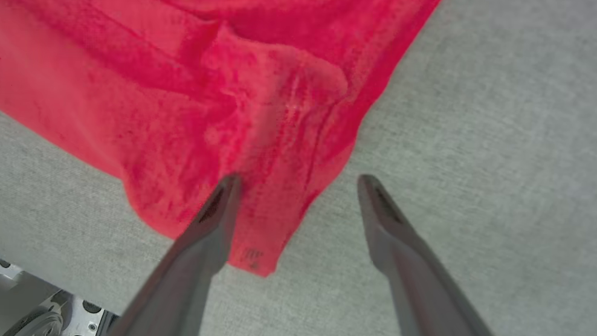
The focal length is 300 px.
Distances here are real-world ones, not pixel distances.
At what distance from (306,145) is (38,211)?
5.59 inches

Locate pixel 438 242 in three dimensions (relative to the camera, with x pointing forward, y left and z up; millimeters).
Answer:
(131, -62, -32)

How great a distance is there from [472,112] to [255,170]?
8.7 centimetres

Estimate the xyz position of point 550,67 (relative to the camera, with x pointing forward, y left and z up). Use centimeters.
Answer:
(11.0, -9.5, 3.8)

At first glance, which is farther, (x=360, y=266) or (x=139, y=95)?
(x=360, y=266)

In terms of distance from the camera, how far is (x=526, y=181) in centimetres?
12.2

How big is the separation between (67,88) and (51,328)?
406 millimetres

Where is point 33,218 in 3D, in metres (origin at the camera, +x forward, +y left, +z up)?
(0.147, 0.138, -0.026)

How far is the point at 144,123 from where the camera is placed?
0.378ft

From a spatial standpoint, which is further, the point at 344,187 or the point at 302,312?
the point at 302,312

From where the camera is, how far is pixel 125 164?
119mm

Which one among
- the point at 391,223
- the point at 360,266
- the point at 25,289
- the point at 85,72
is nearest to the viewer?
the point at 391,223

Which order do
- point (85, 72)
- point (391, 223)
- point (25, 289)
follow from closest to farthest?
1. point (391, 223)
2. point (85, 72)
3. point (25, 289)

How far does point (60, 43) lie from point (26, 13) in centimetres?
1.7

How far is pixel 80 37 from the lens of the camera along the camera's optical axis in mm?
107

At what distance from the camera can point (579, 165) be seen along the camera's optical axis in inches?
4.69

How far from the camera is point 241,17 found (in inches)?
4.11

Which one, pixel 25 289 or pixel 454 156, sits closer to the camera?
pixel 454 156

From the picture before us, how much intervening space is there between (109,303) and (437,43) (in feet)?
0.698

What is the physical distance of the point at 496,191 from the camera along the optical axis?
123mm

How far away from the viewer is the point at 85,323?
1.325ft

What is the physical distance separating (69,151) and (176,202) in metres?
0.055

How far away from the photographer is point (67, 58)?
10.7 cm
